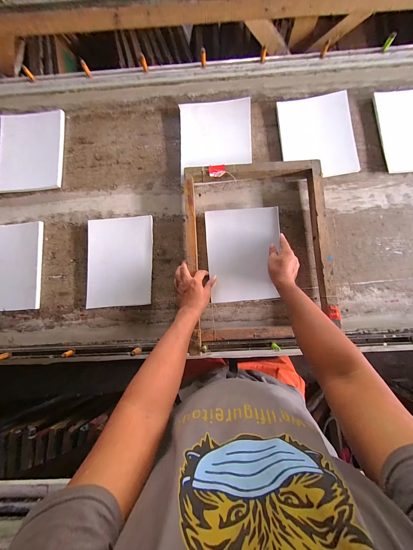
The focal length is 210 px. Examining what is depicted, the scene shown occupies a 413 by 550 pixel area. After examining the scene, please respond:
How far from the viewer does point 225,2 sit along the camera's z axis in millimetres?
778

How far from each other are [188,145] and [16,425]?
1.46 m

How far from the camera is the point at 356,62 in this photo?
65.9 centimetres

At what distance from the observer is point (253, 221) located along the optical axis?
24.90 inches

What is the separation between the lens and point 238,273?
631 millimetres

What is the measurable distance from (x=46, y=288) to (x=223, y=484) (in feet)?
2.21

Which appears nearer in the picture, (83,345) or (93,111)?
(83,345)

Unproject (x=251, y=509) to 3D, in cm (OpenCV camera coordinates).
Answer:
(4.7, 24.4, 21.9)

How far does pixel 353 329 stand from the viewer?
1.941 ft

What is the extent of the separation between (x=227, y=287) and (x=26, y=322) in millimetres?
609

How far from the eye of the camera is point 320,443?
312 mm

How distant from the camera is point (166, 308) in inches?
24.83

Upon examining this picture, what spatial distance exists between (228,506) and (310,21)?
58.00 inches

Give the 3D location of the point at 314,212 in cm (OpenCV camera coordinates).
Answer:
(30.8, -17.9, 60.2)

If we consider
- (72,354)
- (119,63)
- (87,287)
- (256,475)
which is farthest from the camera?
(119,63)

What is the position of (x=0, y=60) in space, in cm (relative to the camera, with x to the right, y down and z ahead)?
(-91.8, -95.3, 94.2)

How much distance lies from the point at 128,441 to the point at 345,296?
61.9 cm

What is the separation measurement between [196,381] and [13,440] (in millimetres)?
1064

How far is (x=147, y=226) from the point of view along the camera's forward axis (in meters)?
0.64

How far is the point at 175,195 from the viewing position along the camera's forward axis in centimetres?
66.4

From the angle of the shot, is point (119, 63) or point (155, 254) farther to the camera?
point (119, 63)

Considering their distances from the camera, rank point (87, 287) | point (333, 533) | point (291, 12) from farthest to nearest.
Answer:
point (291, 12) → point (87, 287) → point (333, 533)
